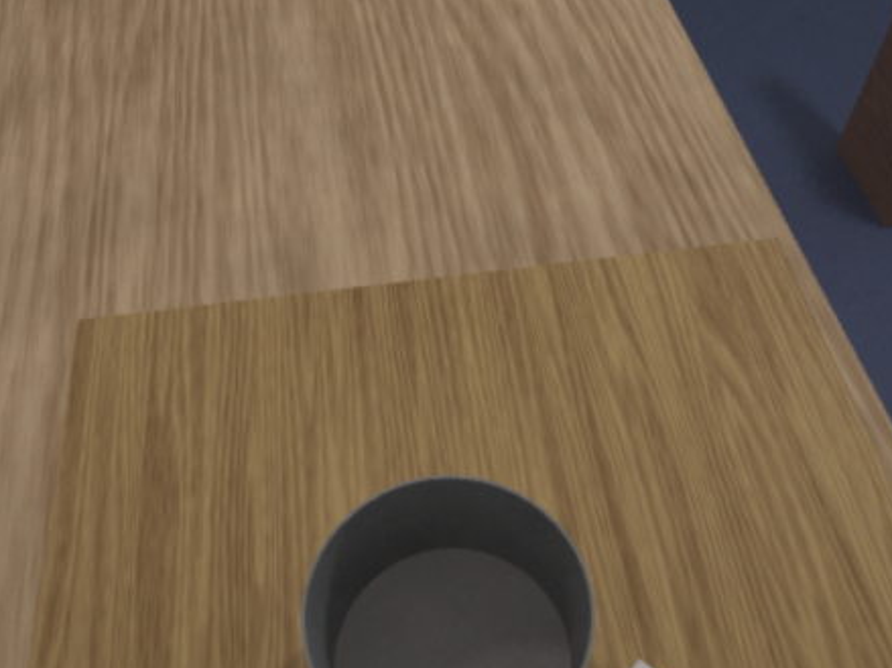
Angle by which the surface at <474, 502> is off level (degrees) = 90
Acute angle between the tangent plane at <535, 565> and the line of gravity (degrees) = 2
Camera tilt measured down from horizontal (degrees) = 53
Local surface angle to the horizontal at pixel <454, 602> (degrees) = 0
